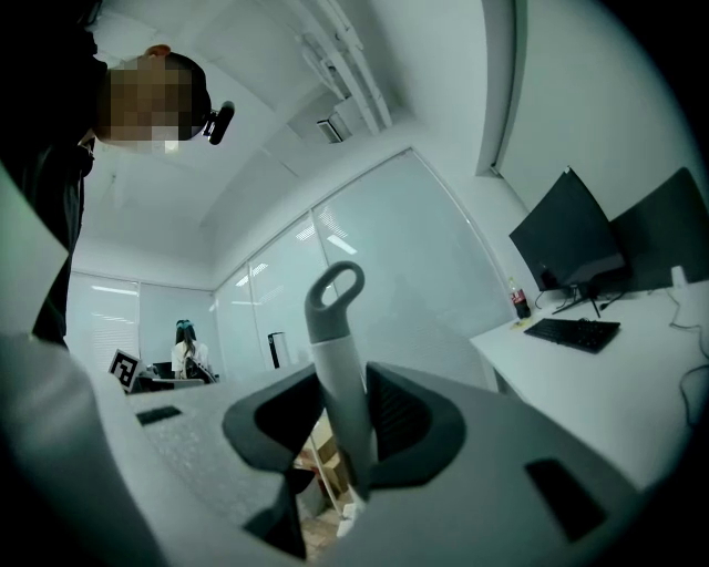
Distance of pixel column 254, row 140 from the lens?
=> Pixel column 254, row 140 sits about 1.56 m away.
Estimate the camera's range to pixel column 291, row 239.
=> Roughly 1.68 m.
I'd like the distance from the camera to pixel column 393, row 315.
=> I'd estimate 1.15 m.
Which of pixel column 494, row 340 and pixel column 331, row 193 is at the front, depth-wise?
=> That would be pixel column 494, row 340.
